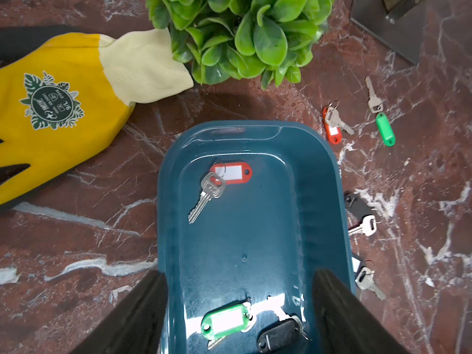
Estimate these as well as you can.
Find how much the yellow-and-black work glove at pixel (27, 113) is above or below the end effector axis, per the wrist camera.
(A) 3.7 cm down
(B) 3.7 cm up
B
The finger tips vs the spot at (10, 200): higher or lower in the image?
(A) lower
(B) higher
A
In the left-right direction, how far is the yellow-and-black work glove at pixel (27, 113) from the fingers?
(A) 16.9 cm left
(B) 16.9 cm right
A
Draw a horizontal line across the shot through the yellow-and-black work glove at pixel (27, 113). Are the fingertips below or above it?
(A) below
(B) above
A
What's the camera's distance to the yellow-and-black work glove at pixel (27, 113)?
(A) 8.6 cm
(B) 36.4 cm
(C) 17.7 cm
C
